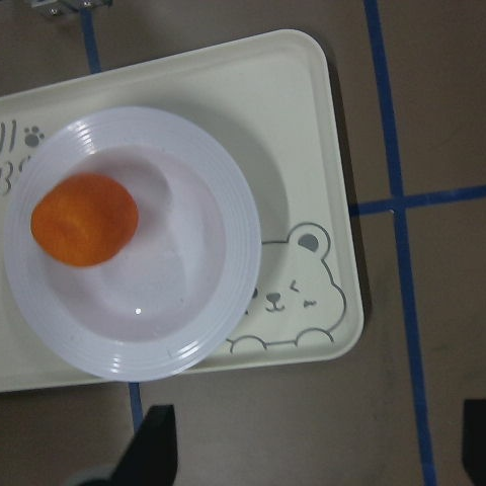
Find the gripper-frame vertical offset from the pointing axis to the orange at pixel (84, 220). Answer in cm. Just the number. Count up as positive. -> 5.4
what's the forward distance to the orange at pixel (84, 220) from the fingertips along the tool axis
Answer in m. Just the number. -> 0.186
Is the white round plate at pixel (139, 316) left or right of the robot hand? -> left
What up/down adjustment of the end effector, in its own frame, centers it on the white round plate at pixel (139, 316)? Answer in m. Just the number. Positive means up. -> -0.034
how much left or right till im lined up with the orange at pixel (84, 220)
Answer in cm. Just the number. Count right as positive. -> -15.4
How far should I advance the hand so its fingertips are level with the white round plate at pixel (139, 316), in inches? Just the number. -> 9.7
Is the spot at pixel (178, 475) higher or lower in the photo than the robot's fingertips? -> lower
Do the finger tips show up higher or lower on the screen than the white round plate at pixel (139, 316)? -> lower
